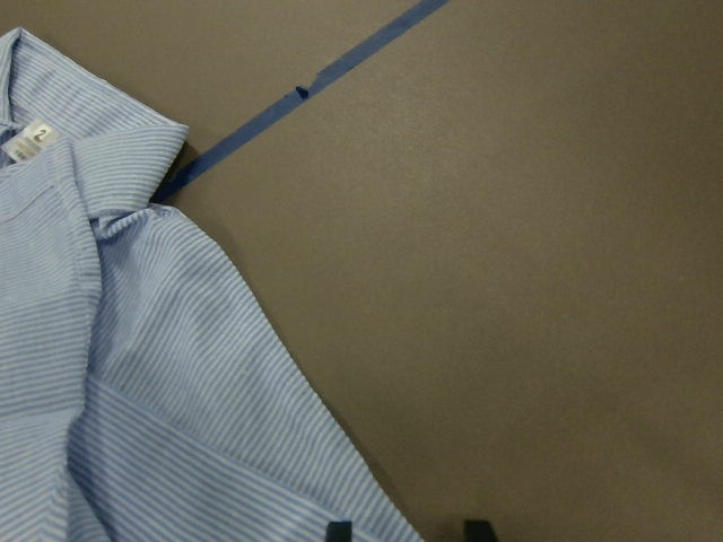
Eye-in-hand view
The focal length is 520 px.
Please report the distance between the lens and the point at 247,111. Round it.
Answer:
0.24m
Please report the distance between the lens and the point at 367,167. Round it.
Answer:
0.21m
Please report the distance between the lens and the point at 121,213. Round it.
Answer:
0.21m
Please report the distance between the lens and the point at 644,243. Round it.
Answer:
0.17m
Please report the distance between the lens and the point at 284,337. Round it.
Answer:
0.19m
